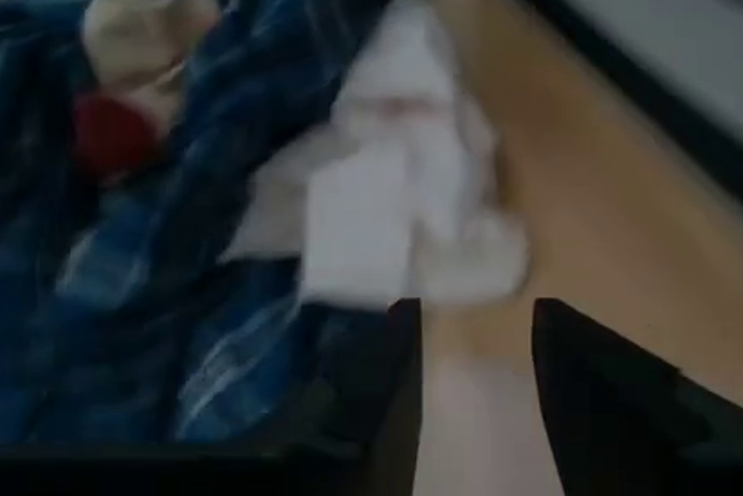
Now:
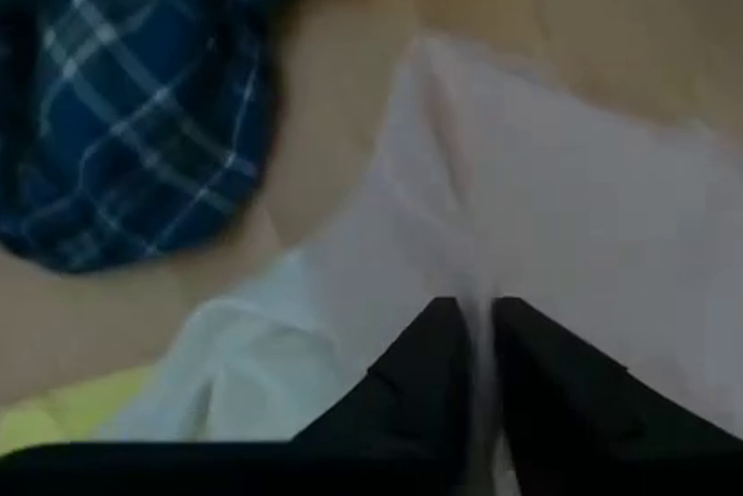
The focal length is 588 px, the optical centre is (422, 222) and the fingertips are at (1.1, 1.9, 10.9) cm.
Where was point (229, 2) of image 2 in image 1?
[319, 342]
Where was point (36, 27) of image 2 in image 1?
[184, 376]
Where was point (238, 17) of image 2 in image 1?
[325, 353]
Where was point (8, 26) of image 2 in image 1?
[162, 380]
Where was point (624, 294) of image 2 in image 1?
out of view
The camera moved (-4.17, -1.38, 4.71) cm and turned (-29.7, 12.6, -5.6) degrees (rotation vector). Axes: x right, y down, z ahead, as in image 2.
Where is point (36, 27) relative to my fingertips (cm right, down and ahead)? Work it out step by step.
In image 1: (184, 376)
Lens distortion: small, but there's too little parallax to triangulate reliably
Depth by eye ≈ 20.6 cm
Right of the camera ≈ -13.7 cm
Down from the camera ≈ -6.9 cm
Offset = (right, down, depth) − fingertips = (-13.7, -6.9, 20.6) − (1.1, 1.9, 10.9) = (-14.8, -8.8, 9.7) cm
Between the fingers? no
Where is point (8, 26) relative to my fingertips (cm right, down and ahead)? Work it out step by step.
In image 1: (162, 380)
Lens distortion: small, but there's too little parallax to triangulate reliably
Depth by eye ≈ 20.3 cm
Right of the camera ≈ -14.5 cm
Down from the camera ≈ -6.9 cm
Offset = (right, down, depth) − fingertips = (-14.5, -6.9, 20.3) − (1.1, 1.9, 10.9) = (-15.6, -8.8, 9.4) cm
Between the fingers? no
